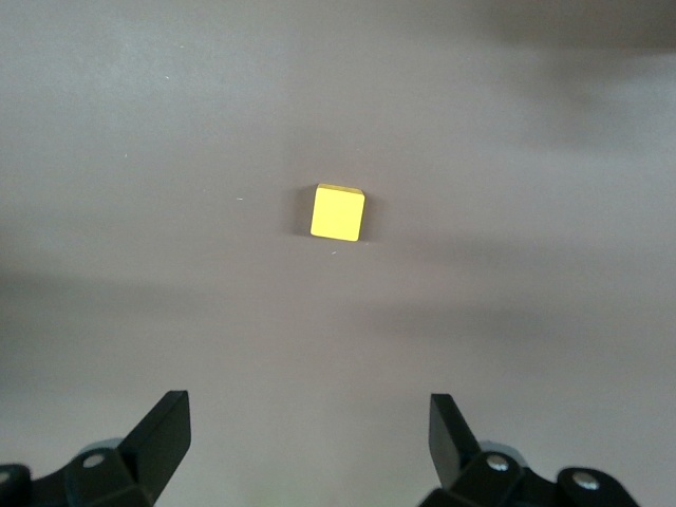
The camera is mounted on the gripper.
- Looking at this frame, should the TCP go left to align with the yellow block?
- no
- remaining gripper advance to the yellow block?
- 26.1 centimeters
